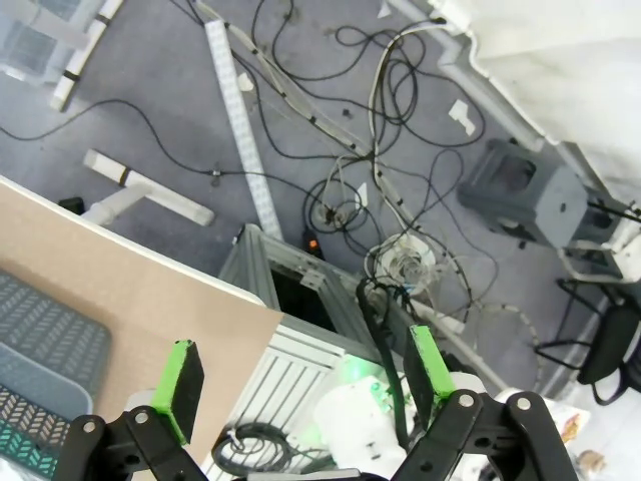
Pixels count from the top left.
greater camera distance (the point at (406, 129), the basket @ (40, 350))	the point at (406, 129)
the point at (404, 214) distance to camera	55.8 inches
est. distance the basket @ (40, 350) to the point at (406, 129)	52.0 inches
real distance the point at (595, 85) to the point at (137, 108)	58.5 inches
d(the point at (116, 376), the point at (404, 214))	47.6 inches
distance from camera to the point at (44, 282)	14.2 inches
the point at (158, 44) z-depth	40.0 inches
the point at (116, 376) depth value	16.5 inches
